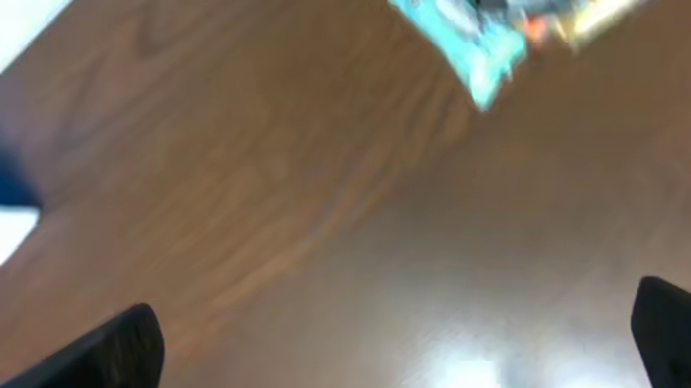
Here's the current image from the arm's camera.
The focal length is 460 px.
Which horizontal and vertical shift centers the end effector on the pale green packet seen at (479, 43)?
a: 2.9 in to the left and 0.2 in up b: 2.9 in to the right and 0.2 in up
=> b
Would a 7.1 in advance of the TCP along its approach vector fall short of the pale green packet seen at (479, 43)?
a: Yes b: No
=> a
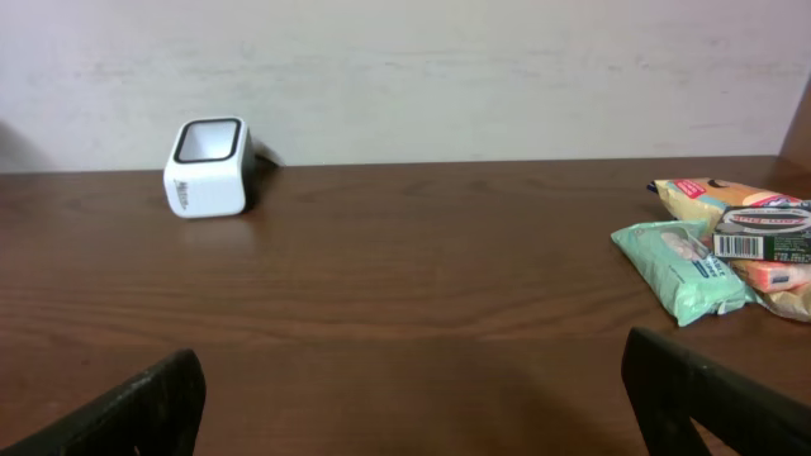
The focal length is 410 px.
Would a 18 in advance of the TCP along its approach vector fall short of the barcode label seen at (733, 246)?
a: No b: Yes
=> a
